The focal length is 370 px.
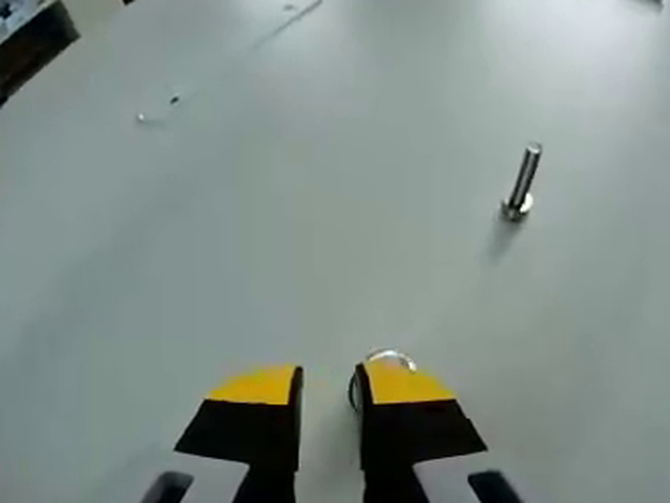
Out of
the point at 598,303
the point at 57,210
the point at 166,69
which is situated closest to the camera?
the point at 598,303

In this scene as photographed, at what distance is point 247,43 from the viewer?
0.401m

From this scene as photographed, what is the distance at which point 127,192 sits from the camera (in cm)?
29.8

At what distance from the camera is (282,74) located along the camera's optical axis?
0.347 metres

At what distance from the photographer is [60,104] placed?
1.444 ft

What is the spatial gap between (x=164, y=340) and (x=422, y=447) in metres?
0.200

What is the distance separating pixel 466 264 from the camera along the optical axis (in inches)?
8.49

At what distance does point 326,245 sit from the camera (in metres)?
0.239

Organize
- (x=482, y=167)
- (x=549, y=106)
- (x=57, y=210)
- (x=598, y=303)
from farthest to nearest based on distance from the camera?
(x=57, y=210)
(x=549, y=106)
(x=482, y=167)
(x=598, y=303)

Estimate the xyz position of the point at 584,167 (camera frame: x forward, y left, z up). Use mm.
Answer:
(232, -191, 56)

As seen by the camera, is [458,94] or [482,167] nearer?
[482,167]

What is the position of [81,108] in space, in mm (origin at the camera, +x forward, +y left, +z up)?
(412, 363, 192)

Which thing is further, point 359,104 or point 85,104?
point 85,104

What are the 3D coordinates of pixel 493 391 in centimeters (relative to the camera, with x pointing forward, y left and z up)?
(17.7, -8.4, -7.7)

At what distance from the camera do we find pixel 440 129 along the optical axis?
273 millimetres

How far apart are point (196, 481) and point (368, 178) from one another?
22.8cm

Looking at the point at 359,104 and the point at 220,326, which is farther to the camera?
the point at 359,104

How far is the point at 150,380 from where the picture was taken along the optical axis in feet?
0.683

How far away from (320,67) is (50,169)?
0.348 meters

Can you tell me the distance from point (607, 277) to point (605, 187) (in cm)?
7.5

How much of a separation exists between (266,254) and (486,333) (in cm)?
14.5

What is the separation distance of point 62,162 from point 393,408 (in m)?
0.452

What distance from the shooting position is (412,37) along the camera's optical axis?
0.349 m
